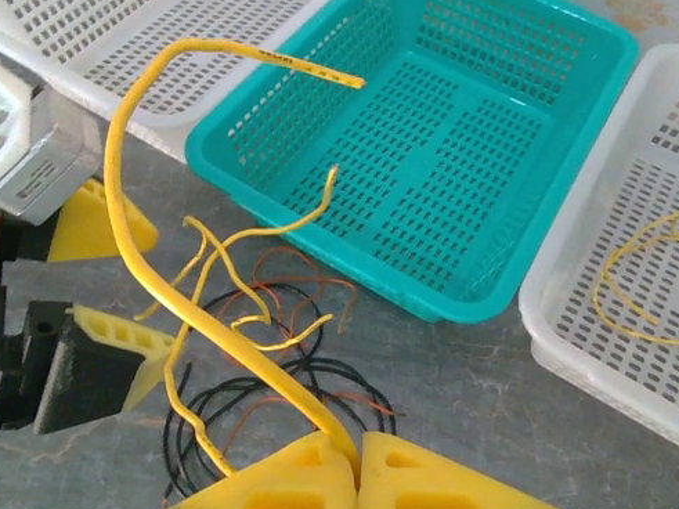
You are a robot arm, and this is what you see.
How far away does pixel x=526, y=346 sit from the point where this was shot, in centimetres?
44.2 cm
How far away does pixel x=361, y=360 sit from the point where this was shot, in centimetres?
43.5 cm
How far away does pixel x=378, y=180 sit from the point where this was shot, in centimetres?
51.8 cm
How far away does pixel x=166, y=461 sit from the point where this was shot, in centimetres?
39.1 cm
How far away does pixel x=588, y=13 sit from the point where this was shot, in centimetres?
49.5 cm
